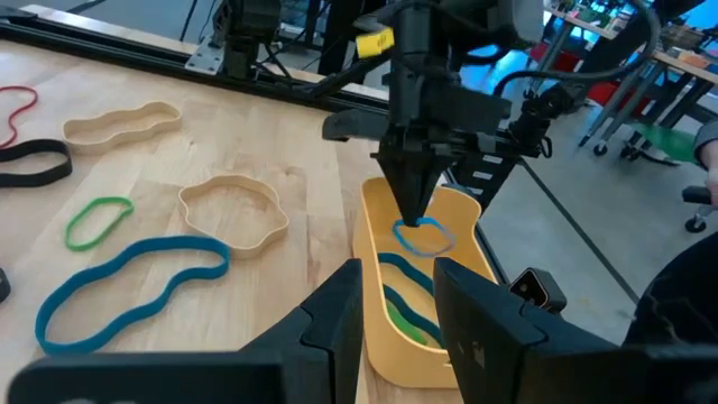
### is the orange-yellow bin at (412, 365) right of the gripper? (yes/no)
yes

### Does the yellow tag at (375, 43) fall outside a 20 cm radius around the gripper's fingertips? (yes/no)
yes

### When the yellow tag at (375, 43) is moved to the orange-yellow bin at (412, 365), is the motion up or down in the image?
down

